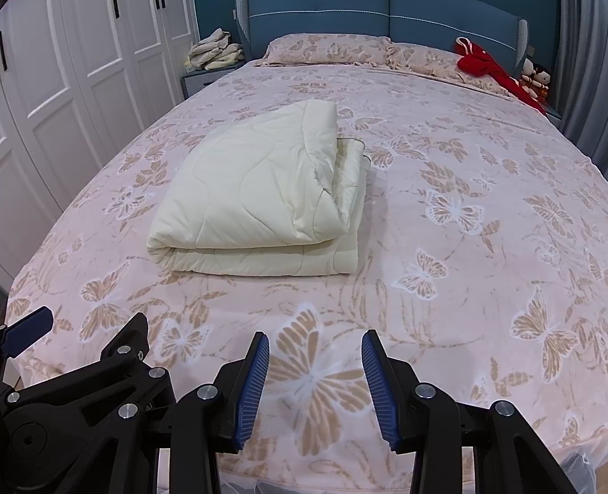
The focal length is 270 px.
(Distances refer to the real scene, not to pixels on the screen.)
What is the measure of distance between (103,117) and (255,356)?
1560mm

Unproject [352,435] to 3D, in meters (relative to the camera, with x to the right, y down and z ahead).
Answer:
(0.043, 0.169, 0.202)

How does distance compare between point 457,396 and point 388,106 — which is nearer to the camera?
point 457,396

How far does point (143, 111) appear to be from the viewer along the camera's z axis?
131.4cm

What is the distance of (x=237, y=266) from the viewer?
0.31m

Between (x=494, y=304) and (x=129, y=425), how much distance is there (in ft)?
1.20

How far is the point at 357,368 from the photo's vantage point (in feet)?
0.80

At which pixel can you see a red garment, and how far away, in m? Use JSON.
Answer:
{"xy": [490, 71], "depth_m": 1.013}

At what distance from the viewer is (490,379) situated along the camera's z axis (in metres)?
0.22

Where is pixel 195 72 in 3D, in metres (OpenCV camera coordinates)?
(-0.775, -1.257, 1.555)

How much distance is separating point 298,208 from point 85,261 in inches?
15.30

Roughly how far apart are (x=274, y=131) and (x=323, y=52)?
122.1cm

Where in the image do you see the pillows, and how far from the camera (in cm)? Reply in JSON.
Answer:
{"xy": [326, 49], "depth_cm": 116.6}

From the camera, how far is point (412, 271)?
0.32m

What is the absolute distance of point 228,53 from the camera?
1.47 meters

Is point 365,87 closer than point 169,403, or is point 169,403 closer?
point 169,403

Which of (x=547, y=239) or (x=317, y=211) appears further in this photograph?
(x=547, y=239)

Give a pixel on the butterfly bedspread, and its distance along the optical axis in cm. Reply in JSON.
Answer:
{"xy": [512, 249], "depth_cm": 33.6}

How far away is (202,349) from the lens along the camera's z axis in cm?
26.5

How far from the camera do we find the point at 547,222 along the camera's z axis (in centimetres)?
37.7
